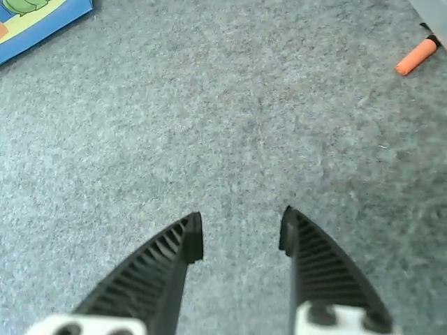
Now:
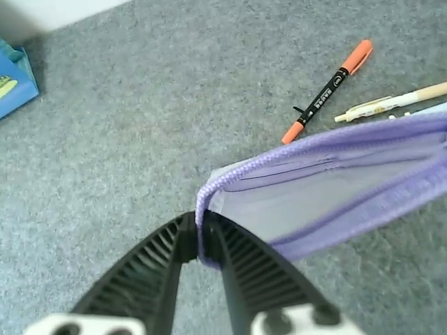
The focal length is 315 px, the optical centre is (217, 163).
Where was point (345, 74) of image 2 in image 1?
out of view
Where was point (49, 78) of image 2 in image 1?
out of view
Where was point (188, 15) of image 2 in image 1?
out of view
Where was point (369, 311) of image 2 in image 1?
out of view
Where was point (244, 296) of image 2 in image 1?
on the gripper
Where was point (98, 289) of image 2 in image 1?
on the gripper
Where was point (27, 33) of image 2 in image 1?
out of view
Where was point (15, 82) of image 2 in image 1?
out of view
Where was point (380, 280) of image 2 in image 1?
out of view
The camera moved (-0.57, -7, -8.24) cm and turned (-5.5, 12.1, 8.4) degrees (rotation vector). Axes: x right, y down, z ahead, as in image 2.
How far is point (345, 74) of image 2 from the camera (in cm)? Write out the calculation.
Same point in image 1: out of view, so can't triangulate
Depth ≈ 28.7 cm
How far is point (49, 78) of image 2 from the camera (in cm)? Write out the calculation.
Same point in image 1: out of view, so can't triangulate
Depth ≈ 32.5 cm
